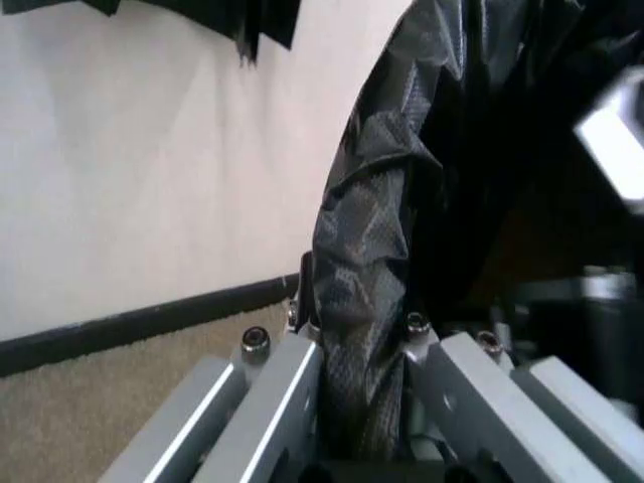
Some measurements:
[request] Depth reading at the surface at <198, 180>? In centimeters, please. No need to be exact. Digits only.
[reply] 47
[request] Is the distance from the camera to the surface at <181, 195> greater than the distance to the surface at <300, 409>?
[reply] yes
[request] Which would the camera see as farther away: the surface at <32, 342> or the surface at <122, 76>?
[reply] surface at <32, 342>
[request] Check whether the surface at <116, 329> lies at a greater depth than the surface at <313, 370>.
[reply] yes
